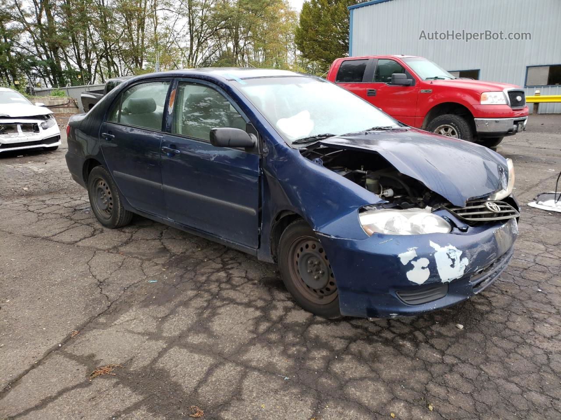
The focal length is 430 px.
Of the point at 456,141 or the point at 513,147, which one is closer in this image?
the point at 456,141

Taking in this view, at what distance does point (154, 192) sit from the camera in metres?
3.94

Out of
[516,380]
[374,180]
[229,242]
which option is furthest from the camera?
[229,242]

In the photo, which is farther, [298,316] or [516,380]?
[298,316]

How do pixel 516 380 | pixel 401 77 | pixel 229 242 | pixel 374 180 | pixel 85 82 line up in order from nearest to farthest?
pixel 516 380 → pixel 374 180 → pixel 229 242 → pixel 401 77 → pixel 85 82

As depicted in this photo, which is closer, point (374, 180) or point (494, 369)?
point (494, 369)

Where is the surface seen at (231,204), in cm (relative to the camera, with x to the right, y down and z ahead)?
(-37, -5, 326)

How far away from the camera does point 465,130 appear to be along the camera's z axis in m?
7.47

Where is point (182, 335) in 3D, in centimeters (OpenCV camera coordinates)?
(-64, 82, 279)

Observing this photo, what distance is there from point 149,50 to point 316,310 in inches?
1116

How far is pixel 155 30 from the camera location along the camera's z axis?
27641 mm

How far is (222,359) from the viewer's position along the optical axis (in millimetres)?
2537

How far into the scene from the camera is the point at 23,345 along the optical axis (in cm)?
276

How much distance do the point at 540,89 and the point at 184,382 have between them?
1895 cm

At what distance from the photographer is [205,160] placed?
3.36 metres

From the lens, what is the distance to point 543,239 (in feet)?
13.7

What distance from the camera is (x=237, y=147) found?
3.02 metres

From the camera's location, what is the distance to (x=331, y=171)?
273 centimetres

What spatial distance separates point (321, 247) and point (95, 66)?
2869 cm

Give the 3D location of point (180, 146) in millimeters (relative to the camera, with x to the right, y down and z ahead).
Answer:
(-832, -532, 3570)

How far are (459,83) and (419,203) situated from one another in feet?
19.7

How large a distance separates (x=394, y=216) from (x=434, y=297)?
1.69 ft

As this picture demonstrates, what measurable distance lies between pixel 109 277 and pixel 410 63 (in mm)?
6977
